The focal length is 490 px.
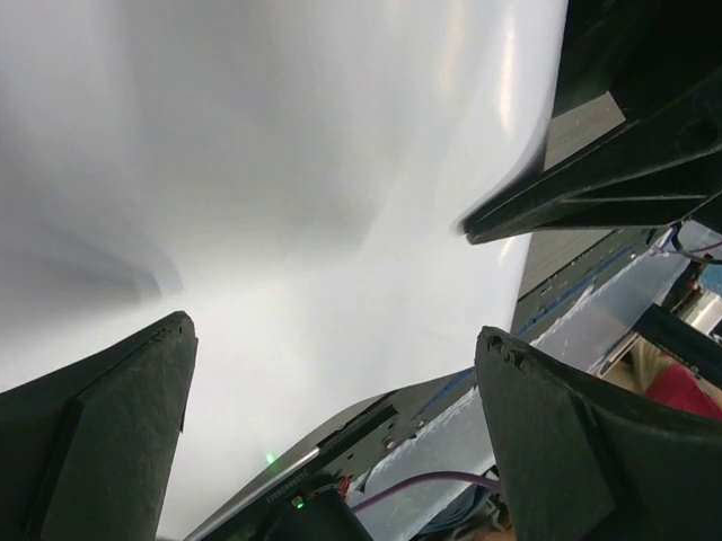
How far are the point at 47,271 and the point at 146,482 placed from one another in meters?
0.069

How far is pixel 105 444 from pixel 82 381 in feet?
0.042

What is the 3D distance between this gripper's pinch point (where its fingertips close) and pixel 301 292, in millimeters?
67

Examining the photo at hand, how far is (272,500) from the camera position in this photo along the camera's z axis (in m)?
0.327

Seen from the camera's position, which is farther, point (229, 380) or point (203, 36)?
point (229, 380)

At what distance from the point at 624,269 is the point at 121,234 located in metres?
0.629

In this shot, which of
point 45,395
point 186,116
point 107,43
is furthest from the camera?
point 186,116

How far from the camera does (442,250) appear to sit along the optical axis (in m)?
0.213

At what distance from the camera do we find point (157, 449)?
11.6cm

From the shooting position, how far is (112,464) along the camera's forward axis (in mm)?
93

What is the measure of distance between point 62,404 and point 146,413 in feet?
0.105

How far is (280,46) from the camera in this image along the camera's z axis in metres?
0.138

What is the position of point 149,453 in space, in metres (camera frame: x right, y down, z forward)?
(-0.049, 0.042, 0.111)

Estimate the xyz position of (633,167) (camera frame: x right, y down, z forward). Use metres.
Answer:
(0.081, -0.031, 0.146)

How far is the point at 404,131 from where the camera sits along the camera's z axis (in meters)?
0.171

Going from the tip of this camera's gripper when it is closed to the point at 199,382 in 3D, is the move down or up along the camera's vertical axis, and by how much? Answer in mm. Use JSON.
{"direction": "down", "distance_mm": 30}

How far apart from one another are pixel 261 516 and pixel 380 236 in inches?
9.04

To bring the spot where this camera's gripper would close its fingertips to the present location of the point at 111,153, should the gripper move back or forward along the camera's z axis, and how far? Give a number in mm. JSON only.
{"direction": "back", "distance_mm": 20}

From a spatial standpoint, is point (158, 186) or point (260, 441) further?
point (260, 441)

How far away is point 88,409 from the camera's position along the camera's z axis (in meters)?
0.083

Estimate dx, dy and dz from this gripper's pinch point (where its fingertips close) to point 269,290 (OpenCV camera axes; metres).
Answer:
(-0.031, -0.010, 0.051)

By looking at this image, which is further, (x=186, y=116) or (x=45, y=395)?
(x=186, y=116)

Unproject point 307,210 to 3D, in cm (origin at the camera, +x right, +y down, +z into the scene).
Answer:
(-2.0, -2.2, 18.1)

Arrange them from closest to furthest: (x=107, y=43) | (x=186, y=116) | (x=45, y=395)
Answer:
(x=45, y=395) < (x=107, y=43) < (x=186, y=116)

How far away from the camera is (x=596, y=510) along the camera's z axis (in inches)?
3.14

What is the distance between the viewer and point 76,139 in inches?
4.77

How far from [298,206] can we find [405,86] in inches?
2.19
